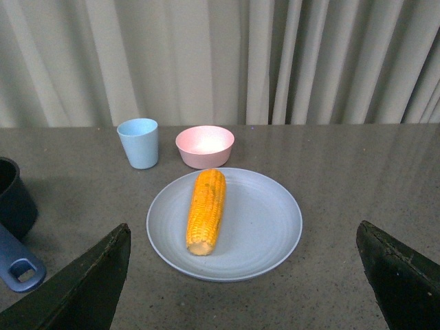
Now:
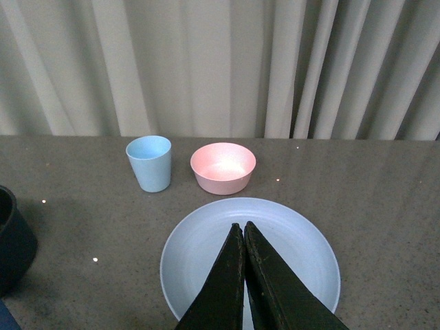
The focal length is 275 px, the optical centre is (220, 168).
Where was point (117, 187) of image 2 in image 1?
[109, 166]
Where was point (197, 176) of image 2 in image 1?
[181, 151]
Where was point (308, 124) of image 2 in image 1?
[284, 111]
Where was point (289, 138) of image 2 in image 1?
[268, 124]
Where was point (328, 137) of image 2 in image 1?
[303, 123]
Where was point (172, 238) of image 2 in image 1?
[158, 199]
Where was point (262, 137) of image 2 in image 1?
[244, 124]
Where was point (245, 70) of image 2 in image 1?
[225, 61]
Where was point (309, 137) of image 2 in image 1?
[287, 123]
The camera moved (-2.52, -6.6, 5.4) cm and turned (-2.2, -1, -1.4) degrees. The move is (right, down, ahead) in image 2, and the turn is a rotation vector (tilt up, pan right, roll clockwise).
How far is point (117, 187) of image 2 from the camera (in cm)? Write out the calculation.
Match in image 1: (109, 166)
Lens distortion: small
With the camera's turn undone = (109, 166) rotated by (2.2, 1, 1.4) degrees = (115, 153)
Disparity in y = 153 - 187 = -34 px
Pixels from centre = 153 - 168 = -15 px
Depth = (focal length * move down - pixels from centre * move ahead) / disparity = (275 * (-6.6) - (-15) * 5.4) / (-34) = (-1815 - (-81)) / (-34) = -1734 / (-34) = 51.0 cm
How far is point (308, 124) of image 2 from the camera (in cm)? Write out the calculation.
Match in image 1: (284, 111)
Lens distortion: small
With the camera's turn undone = (284, 111) rotated by (2.2, 1, 1.4) degrees = (291, 101)
Disparity in y = 101 - 124 = -23 px
Pixels from centre = 101 - 168 = -67 px
Depth = (focal length * move down - pixels from centre * move ahead) / disparity = (275 * (-6.6) - (-67) * 5.4) / (-23) = (-1815 - (-361.8)) / (-23) = -1453.2 / (-23) = 63.2 cm
